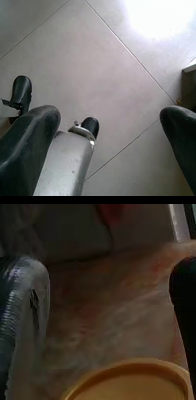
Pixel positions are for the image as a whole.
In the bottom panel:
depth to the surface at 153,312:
64 cm
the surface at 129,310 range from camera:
66 cm
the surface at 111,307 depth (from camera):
69 cm
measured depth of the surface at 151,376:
40 cm
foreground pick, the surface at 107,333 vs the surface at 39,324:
the surface at 39,324
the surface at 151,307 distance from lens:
65 cm
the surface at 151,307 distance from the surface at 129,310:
4 cm
